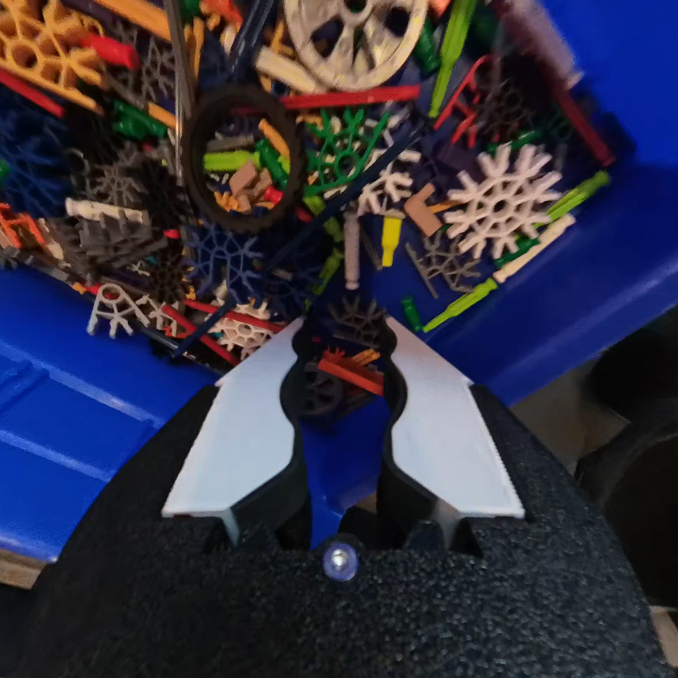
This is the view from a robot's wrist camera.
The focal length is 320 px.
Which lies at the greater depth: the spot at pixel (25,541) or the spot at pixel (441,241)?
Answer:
spot at pixel (441,241)
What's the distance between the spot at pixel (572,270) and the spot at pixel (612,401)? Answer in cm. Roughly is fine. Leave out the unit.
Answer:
10
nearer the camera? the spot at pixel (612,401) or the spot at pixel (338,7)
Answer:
spot at pixel (338,7)
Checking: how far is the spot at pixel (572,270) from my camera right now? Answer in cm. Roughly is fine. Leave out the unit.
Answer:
12
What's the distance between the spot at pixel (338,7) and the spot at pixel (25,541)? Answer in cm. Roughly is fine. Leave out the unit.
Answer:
17
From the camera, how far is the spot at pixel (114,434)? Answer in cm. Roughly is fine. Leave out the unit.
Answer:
13
